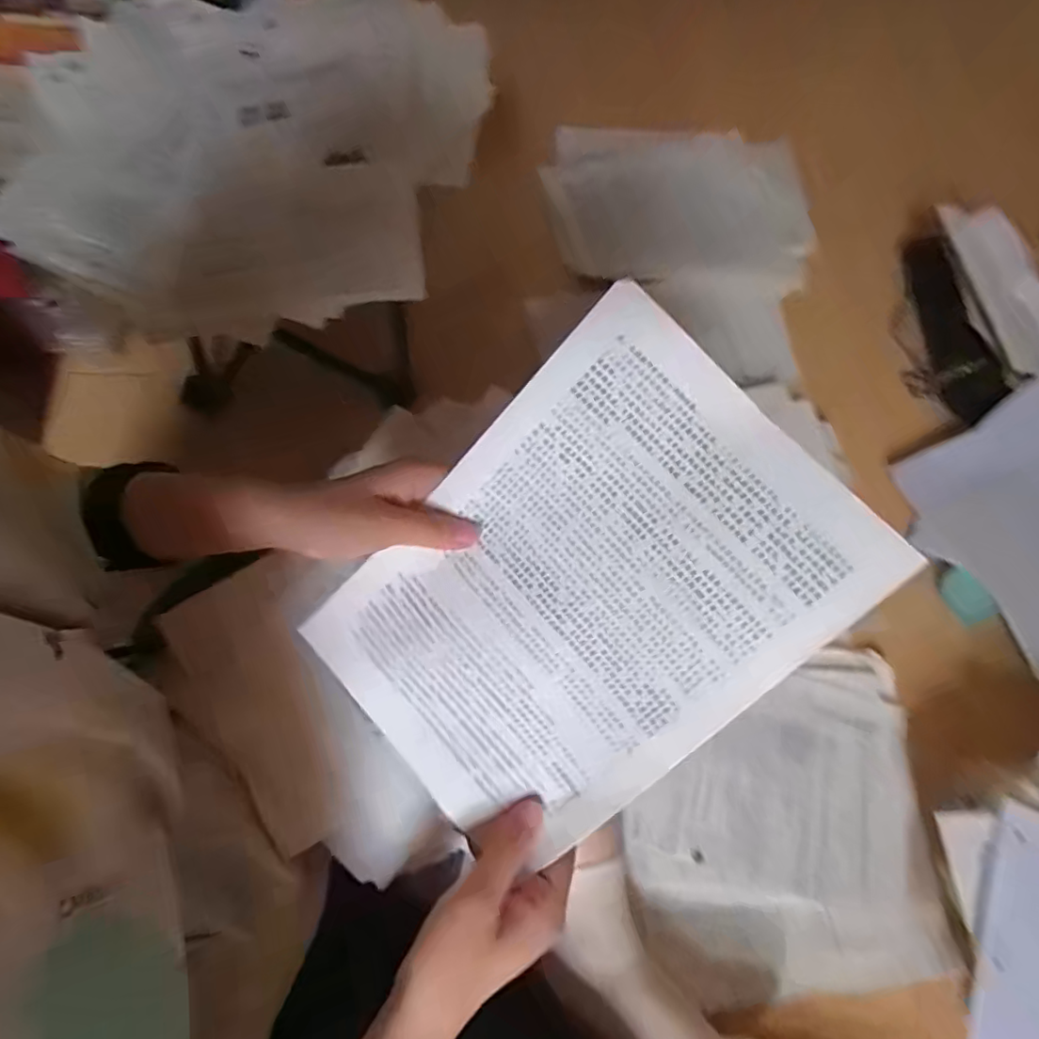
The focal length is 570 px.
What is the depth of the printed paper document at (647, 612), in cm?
30.0
